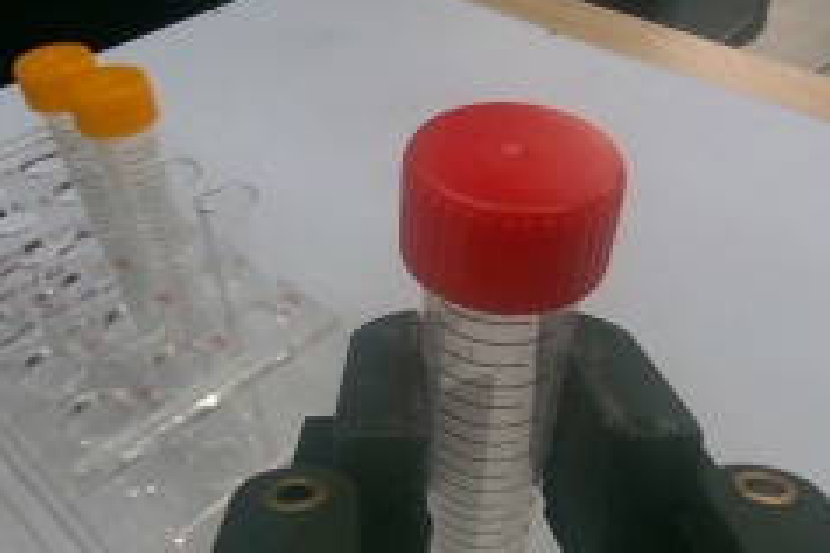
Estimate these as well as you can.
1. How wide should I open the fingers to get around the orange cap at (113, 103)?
20 mm
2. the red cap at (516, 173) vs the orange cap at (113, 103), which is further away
the orange cap
